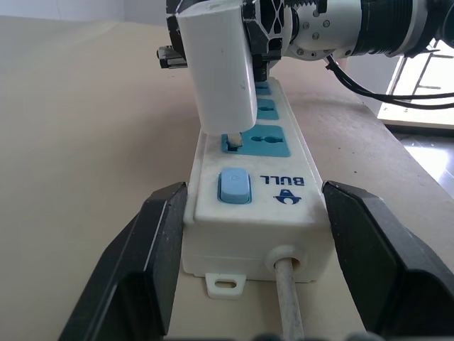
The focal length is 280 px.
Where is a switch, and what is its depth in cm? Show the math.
Position in the image: (234, 187)
Endpoints: (218, 186), (250, 186)
Span in pixels = 250 - 218 = 32 px
True span ~ 1.3 cm
Distance from the camera = focal length * true span / span in pixels = 280 * 1.3 / 32 = 11.4 cm
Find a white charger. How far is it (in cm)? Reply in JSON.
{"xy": [216, 67], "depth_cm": 9.4}
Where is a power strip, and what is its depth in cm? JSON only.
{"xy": [250, 202], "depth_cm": 10.5}
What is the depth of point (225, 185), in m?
0.109
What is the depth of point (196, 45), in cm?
9.1
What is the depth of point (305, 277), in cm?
10.8
